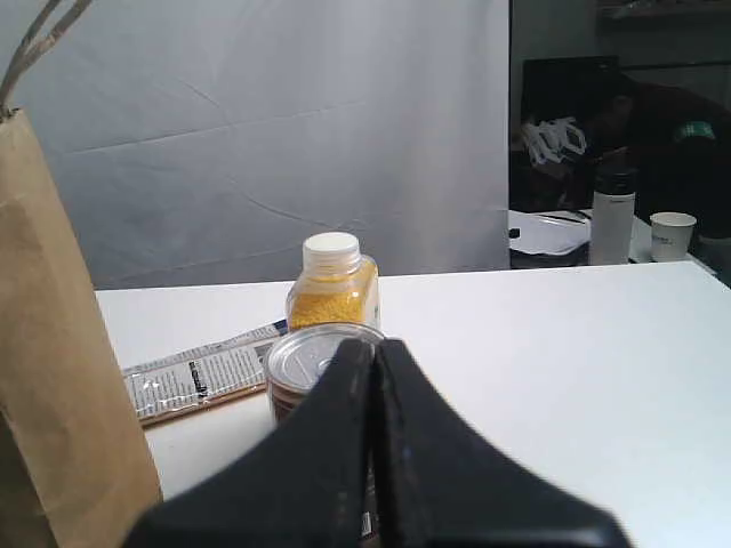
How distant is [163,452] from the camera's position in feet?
1.423

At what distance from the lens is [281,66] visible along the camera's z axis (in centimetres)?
88.8

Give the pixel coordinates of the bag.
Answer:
(51, 344)

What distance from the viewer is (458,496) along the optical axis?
0.199 feet

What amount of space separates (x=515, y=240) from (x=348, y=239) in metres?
0.716

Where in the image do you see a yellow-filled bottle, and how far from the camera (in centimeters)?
[332,287], 38.3 centimeters

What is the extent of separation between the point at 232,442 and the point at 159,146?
66.6cm

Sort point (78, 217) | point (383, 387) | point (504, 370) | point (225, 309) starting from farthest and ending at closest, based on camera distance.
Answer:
point (78, 217), point (225, 309), point (504, 370), point (383, 387)

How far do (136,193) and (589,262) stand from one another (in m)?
0.826

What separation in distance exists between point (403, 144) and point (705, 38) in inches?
97.93

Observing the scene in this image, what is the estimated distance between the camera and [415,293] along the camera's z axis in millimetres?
658

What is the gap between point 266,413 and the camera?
0.471m

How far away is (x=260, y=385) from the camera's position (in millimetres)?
491

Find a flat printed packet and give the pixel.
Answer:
[200,378]

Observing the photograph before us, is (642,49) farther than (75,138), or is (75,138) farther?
(642,49)

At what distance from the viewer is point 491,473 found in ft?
0.220

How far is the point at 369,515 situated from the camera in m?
0.327

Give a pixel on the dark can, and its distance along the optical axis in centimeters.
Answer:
(299, 365), 31.8 centimeters

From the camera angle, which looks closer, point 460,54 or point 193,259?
point 460,54

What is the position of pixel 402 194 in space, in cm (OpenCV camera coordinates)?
(6.6, -9.8, 96.3)

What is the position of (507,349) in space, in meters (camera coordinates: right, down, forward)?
(0.137, 0.094, 0.538)
